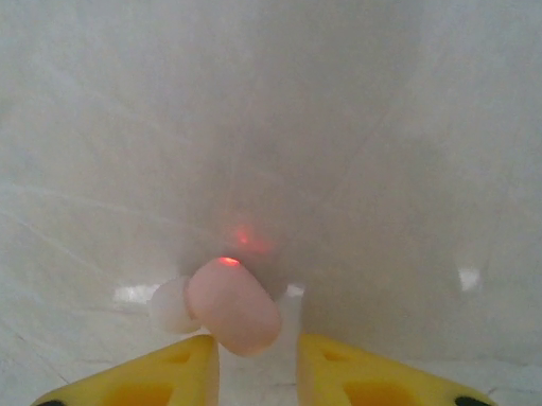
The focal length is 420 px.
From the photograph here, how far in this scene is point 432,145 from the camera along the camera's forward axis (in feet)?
0.26

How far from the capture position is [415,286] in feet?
0.29

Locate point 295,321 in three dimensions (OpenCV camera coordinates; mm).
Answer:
(6, 27, 96)

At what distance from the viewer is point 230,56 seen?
0.08 metres

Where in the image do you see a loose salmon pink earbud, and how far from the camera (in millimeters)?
(233, 306), 86 millimeters

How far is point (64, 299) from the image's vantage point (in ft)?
0.34

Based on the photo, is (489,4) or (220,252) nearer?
(489,4)

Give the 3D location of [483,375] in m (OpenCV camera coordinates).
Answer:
(0.048, 0.039, 0.095)

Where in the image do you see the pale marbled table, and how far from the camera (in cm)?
[255,103], 7.9 cm

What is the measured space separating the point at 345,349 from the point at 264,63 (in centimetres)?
5.6

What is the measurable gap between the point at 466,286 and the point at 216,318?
5.2 cm

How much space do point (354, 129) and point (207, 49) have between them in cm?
3.1

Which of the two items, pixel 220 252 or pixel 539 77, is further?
pixel 220 252

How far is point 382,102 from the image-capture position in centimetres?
7.6

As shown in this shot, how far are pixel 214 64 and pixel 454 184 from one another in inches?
1.98

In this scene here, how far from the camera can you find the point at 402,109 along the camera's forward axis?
2.99 inches

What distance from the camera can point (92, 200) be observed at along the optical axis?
0.09 metres

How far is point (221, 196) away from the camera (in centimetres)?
8.7

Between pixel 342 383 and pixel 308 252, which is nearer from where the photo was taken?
pixel 342 383
